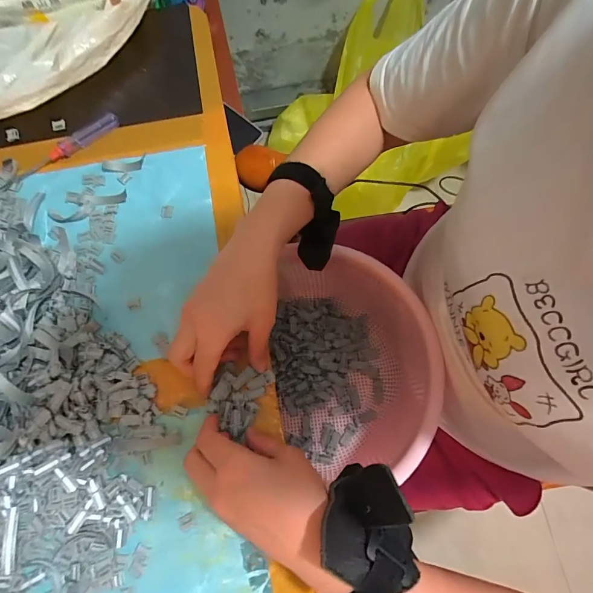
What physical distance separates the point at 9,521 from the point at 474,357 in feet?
1.333

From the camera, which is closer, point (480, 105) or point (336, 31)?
point (480, 105)

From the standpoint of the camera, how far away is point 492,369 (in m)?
0.248

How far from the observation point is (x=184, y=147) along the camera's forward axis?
41.0cm

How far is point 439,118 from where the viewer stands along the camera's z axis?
0.312 meters

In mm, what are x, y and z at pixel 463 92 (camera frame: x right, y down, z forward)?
(124, -152, 269)

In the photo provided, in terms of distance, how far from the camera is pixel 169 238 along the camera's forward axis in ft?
1.259

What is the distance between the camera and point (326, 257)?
0.368 metres

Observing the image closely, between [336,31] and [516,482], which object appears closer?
[516,482]

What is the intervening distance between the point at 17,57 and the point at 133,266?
28.8cm

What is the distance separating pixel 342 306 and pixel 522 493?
294 millimetres

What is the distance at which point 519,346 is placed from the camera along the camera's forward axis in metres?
0.227

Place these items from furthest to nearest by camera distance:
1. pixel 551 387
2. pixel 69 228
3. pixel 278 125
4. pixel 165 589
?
pixel 278 125, pixel 69 228, pixel 165 589, pixel 551 387

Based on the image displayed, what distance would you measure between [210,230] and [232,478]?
241 millimetres

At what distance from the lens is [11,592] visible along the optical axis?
11.84 inches

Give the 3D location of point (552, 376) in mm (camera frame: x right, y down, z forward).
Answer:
(149, 46, 211)

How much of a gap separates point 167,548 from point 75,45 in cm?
51.6

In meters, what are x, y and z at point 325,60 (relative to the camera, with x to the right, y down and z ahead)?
(0.089, -0.735, 1.129)

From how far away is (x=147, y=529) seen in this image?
31.5 centimetres

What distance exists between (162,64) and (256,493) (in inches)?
20.81

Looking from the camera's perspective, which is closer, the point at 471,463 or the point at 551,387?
the point at 551,387

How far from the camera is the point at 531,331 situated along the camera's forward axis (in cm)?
22.3

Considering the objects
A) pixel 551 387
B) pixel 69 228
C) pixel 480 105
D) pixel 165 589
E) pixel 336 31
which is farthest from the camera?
pixel 336 31
